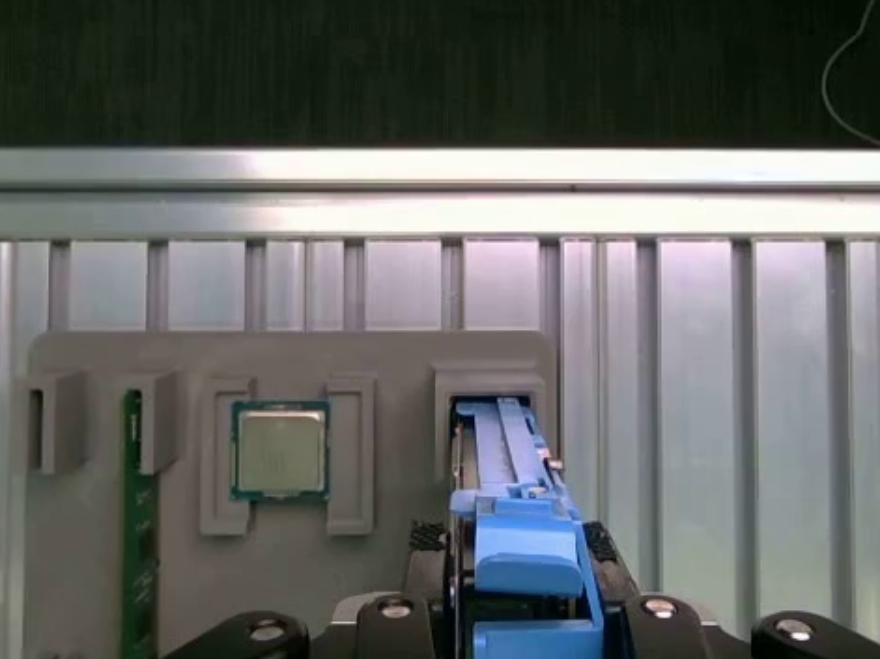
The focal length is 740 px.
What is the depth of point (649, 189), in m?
0.305
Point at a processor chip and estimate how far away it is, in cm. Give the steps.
Pixel: (277, 450)
Endpoints: (280, 402), (280, 499)
Size in the image = 499 − 402 = 97 px
True size ≈ 3.6 cm
Distance = focal length × true size / size in the image = 740 × 3.6 / 97 = 27.5 cm
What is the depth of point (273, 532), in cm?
28.2
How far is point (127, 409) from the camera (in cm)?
26.2
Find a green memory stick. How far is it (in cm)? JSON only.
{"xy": [137, 531], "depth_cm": 26.7}
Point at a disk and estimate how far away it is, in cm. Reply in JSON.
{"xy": [505, 475], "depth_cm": 18.0}
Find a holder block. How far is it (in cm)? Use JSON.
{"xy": [96, 363], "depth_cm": 28.5}
